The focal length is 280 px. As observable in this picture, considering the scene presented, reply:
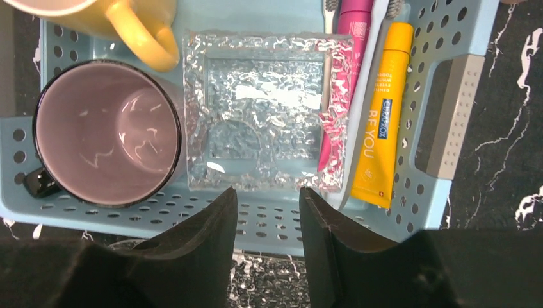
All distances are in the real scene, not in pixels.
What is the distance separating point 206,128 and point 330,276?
4.81 inches

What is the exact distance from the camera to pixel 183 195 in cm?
24.4

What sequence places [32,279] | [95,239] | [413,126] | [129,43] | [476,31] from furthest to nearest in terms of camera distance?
1. [95,239]
2. [413,126]
3. [476,31]
4. [129,43]
5. [32,279]

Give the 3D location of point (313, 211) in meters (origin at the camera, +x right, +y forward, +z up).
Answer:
(0.015, 0.104, -0.020)

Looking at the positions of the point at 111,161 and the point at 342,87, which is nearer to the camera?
the point at 342,87

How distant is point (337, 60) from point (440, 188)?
0.108 meters

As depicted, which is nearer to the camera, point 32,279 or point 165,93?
point 32,279

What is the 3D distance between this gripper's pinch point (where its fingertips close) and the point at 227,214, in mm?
42

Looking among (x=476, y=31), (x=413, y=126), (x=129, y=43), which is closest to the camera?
(x=129, y=43)

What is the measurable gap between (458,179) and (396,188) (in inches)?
3.66

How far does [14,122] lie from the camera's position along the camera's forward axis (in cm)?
17.5

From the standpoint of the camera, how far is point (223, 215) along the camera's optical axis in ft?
0.334

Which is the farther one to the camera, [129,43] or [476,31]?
[476,31]

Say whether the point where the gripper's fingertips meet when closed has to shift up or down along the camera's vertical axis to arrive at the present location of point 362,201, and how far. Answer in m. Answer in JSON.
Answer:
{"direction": "down", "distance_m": 0.025}

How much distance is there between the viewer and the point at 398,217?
219 millimetres

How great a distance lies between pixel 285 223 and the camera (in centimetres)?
22.1

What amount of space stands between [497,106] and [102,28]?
0.327m

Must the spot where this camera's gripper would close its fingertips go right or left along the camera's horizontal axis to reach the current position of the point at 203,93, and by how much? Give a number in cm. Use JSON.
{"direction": "left", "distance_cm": 3.3}

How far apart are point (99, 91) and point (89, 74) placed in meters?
0.028

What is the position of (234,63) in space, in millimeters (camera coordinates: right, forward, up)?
(-23, 166, 56)

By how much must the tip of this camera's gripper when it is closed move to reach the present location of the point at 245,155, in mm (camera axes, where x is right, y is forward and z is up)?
(-9, 29, 18)

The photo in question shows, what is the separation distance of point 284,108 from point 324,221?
3.73 inches

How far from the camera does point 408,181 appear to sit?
0.699 feet

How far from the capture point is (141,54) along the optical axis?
0.148 m

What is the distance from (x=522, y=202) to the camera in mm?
277

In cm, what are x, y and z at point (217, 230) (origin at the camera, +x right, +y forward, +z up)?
(-1.8, 8.9, -2.4)

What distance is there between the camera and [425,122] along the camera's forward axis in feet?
0.674
